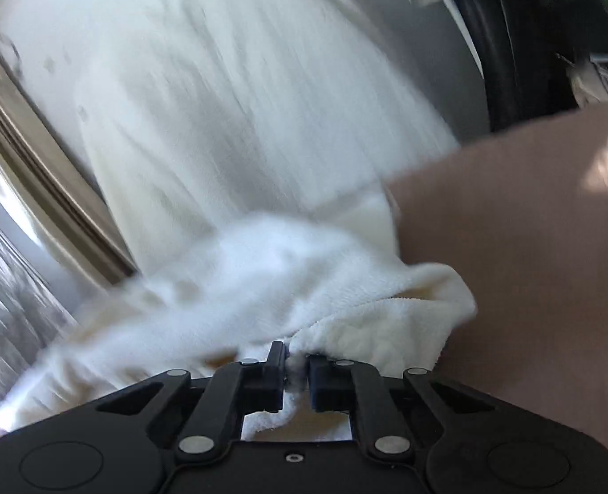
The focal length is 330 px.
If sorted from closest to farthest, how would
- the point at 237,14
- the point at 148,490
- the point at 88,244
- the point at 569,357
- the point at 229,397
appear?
the point at 148,490 → the point at 229,397 → the point at 569,357 → the point at 237,14 → the point at 88,244

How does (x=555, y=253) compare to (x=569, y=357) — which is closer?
(x=569, y=357)

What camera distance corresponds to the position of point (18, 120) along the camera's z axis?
3.120 feet

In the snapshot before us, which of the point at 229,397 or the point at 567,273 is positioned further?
the point at 567,273

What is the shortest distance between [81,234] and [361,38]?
3.893ft

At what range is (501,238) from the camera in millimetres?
248

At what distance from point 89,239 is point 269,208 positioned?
2.971ft

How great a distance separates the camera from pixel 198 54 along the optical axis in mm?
595

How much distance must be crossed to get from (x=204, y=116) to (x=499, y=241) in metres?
0.599

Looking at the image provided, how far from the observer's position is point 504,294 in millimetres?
209

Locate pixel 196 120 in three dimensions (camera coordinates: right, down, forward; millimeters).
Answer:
(-216, -263, 652)

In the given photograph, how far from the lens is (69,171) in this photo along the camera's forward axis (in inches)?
44.13

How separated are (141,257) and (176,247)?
0.168 meters

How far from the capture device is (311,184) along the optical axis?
68.8cm

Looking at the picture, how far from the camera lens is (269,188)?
0.709 metres

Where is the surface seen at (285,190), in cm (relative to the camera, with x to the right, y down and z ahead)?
(-3.7, -11.7, 71.3)

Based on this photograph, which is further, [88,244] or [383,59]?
[88,244]

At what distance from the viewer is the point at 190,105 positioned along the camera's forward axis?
64.1 cm

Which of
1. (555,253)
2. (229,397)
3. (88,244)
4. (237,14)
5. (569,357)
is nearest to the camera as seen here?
(229,397)

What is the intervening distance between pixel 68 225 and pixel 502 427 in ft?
4.664

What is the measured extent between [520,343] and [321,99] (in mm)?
559

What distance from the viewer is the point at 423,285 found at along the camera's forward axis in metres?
0.160

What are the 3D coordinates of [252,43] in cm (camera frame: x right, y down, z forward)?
(-9.5, -39.6, 57.8)
